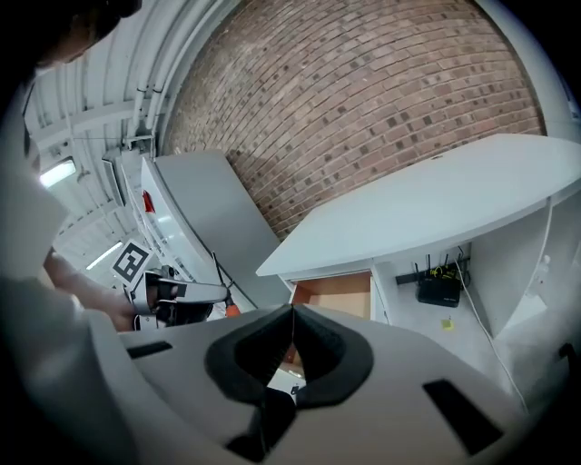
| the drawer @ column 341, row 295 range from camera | 46.4 cm |
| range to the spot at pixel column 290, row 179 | 87.7 cm |
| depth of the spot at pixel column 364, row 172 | 66.2 cm |
